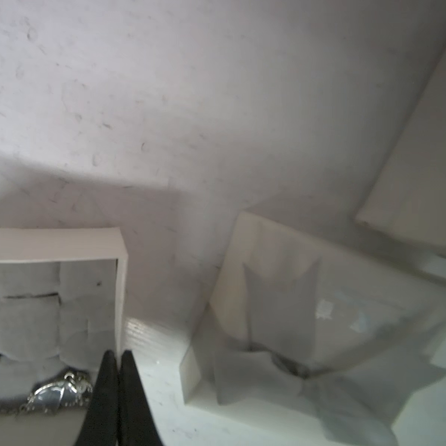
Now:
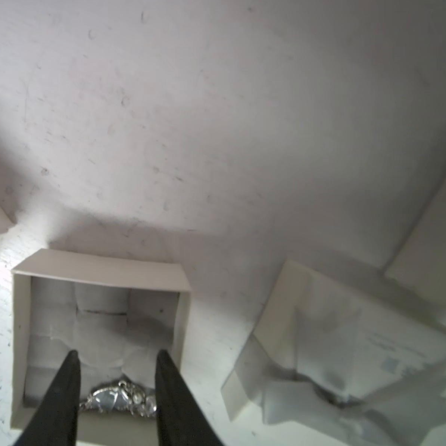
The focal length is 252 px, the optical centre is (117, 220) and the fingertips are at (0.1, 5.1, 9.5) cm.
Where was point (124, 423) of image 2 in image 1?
[73, 419]
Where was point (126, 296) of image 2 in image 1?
[54, 272]
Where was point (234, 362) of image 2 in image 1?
[191, 335]
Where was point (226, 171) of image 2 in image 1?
[160, 110]
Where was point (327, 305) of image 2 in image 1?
[285, 260]
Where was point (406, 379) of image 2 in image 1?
[380, 337]
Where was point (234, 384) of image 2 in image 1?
[191, 361]
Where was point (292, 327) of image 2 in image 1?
[244, 289]
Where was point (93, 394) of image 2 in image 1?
[34, 393]
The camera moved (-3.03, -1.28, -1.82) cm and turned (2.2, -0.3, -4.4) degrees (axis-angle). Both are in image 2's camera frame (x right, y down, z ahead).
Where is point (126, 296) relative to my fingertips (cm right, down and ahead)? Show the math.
Same point in image 1: (54, 272)
Lens distortion: small
Without the rotation = (54, 272) rotated by (-2.2, 0.3, 4.4) degrees = (51, 277)
Shift in x = 51 − 126 = -75 px
Pixels from centre = 51 − 117 = -66 px
Depth = (focal length × move right − pixels from centre × move ahead) ÷ shift = (252 × (-3.03) − (-66) × (-1.82)) ÷ (-75) = (-763.56 − 120.12) ÷ (-75) = -883.68 ÷ (-75) = 11.8 cm
Right of the camera ≈ 0.4 cm
Down from the camera ≈ 3.3 cm
From the fingertips = (right, down, depth) − fingertips = (0.4, 3.3, 11.8) − (0.1, 5.1, 9.5) = (0.3, -1.8, 2.3) cm
Between the fingers? no
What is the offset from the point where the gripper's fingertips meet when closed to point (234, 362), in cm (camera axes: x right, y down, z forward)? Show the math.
Same point in image 1: (191, 335)
Lens distortion: small
Without the rotation = (191, 335) rotated by (-2.2, 0.3, 4.4) degrees = (184, 353)
Shift in x = 184 − 234 = -50 px
Pixels from centre = 184 − 117 = 67 px
Depth = (focal length × move right − pixels from centre × move ahead) ÷ shift = (252 × (-3.03) − 67 × (-1.82)) ÷ (-50) = (-763.56 − (-121.94)) ÷ (-50) = -641.62 ÷ (-50) = 12.8 cm
Right of the camera ≈ 6.0 cm
Down from the camera ≈ 6.7 cm
From the fingertips = (right, down, depth) − fingertips = (6.0, 6.7, 12.8) − (0.1, 5.1, 9.5) = (5.9, 1.6, 3.3) cm
Between the fingers? no
